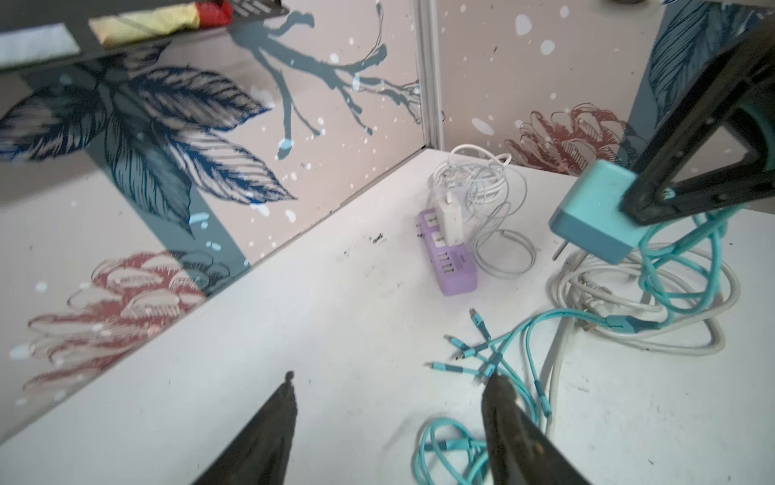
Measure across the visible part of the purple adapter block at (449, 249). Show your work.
Real size ≈ 5.3 cm
Opposite edges: (430, 256), (465, 245)
Size in the image = √((465 − 430)² + (256 − 245)²) = 37 px
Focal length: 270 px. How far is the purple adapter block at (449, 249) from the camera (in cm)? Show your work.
Depth = focal length × real size / size in the image = 270 × 5.3 / 37 = 38.7 cm
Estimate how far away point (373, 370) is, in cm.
31.2
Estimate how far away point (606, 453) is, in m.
0.225
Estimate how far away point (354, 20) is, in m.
0.537
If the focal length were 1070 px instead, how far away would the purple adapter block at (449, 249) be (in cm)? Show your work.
Depth = focal length × real size / size in the image = 1070 × 5.3 / 37 = 153.3 cm
